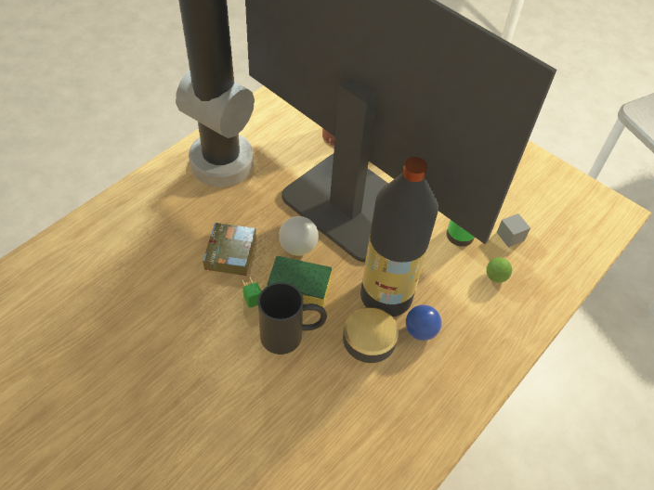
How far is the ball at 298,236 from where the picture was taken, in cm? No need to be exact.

111

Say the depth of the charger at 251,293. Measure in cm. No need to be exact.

107

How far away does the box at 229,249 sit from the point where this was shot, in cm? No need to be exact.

113

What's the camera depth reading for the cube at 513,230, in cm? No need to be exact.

117

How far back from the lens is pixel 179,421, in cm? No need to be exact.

98

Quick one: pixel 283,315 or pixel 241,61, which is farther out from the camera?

pixel 241,61

